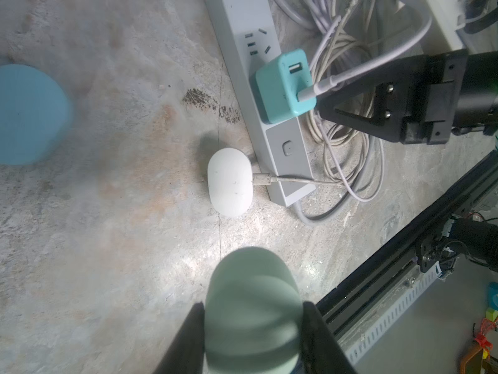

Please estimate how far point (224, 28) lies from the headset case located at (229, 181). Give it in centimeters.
About 12.3 centimeters apart.
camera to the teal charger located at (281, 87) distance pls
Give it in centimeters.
Roughly 15.4 centimeters.
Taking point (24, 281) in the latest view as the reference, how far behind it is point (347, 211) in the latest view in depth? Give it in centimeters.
14.0 centimeters.
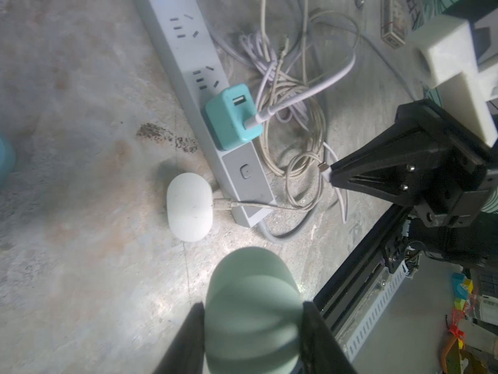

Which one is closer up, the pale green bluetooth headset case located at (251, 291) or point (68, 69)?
The pale green bluetooth headset case located at (251, 291) is nearer the lens.
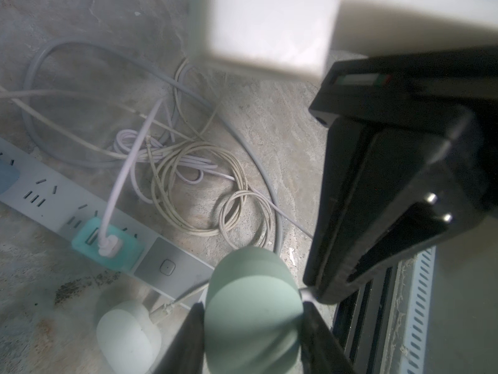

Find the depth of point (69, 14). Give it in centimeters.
It's 29.2 centimeters away.
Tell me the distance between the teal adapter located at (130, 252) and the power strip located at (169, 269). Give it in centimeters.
Around 5.2 centimeters, point to point.
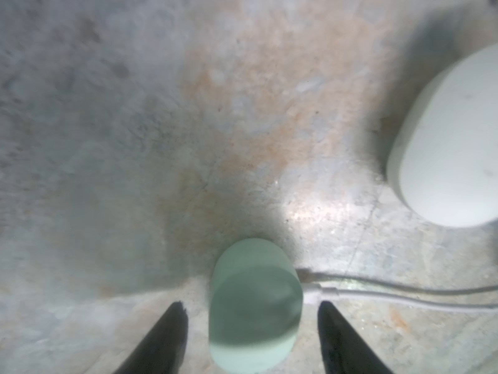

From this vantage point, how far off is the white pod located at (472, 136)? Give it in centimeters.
The white pod located at (472, 136) sits about 6.7 centimeters away.
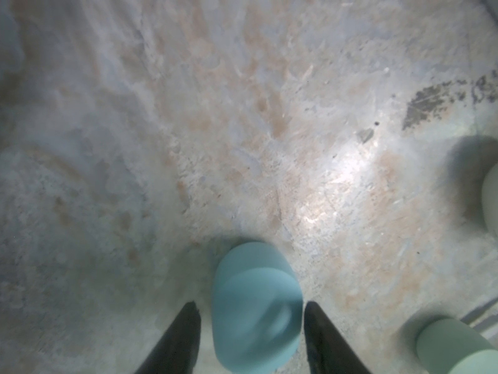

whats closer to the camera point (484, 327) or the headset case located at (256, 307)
It looks like the headset case located at (256, 307) is nearer.
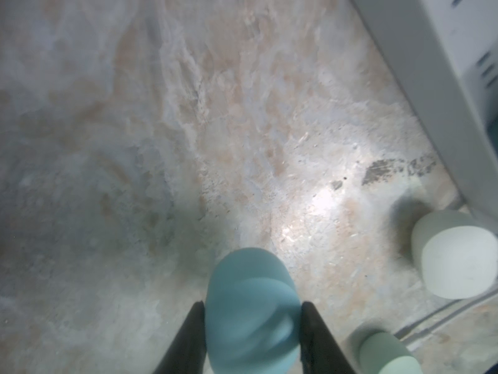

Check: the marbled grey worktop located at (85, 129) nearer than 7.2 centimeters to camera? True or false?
false
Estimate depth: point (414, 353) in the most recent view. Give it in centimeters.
Estimated at 20.1 centimeters.
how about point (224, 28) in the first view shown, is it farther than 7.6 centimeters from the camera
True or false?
true
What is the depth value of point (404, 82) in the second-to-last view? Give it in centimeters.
Roughly 9.3 centimeters.
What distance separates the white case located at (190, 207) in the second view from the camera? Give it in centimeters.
18.4 centimeters.
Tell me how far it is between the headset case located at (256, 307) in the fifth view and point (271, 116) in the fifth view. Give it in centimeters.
roughly 7.4 centimeters
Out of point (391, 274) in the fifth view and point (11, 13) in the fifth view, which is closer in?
Pretty sure it's point (11, 13) in the fifth view.
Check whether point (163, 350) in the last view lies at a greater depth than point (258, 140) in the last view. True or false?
true
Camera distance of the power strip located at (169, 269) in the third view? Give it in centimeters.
20.6 centimeters.
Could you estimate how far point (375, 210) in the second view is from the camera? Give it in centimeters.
Somewhere near 39.8 centimeters.
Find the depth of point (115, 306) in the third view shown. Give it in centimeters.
Estimated at 21.0 centimeters.
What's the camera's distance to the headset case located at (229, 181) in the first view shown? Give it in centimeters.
Depth: 18.4 centimeters.
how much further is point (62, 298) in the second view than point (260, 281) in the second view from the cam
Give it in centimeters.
Estimated 8.5 centimeters.
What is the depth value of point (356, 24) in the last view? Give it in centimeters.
About 11.5 centimeters.
